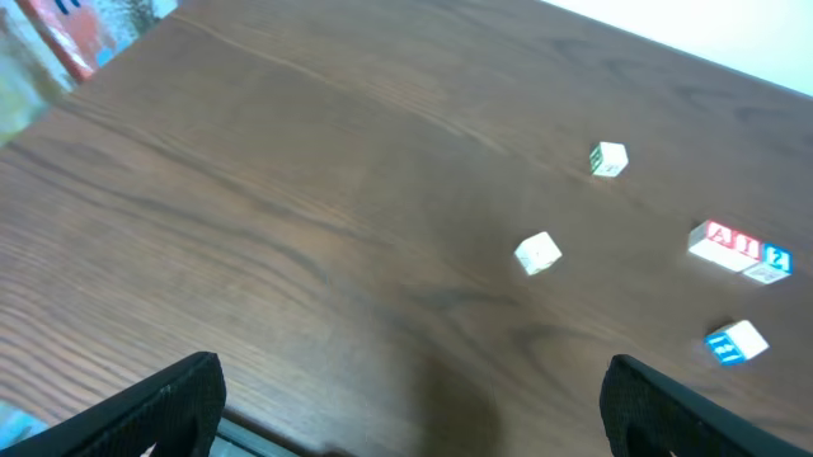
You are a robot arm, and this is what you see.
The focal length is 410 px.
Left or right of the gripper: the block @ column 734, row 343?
Right.
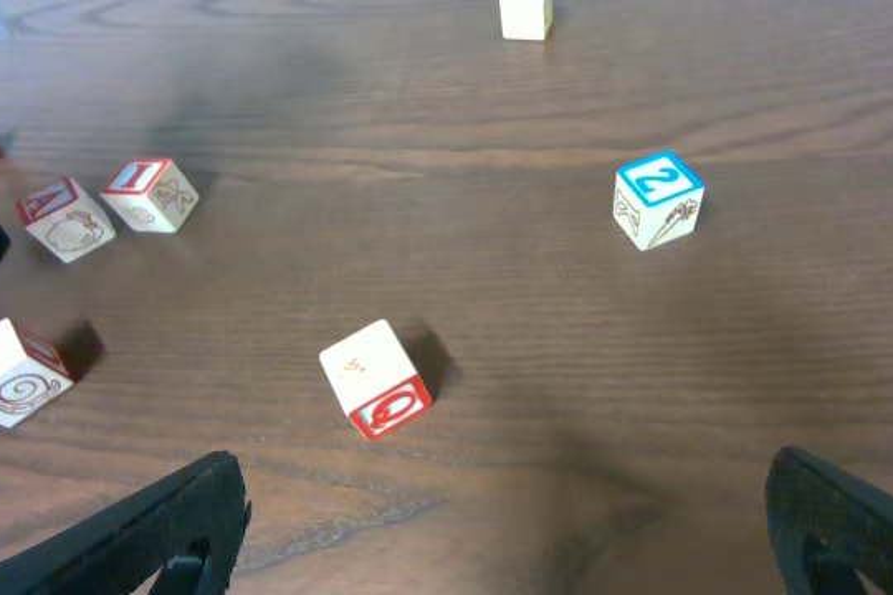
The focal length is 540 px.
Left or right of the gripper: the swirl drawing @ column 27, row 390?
Left.
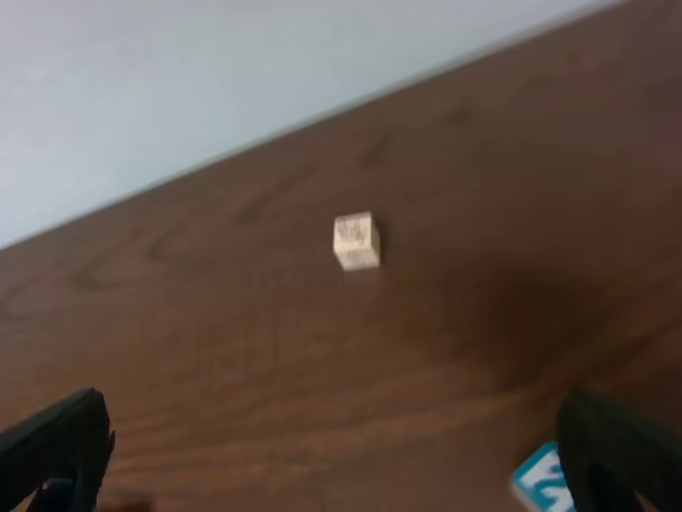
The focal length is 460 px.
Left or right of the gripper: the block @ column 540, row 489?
Right.
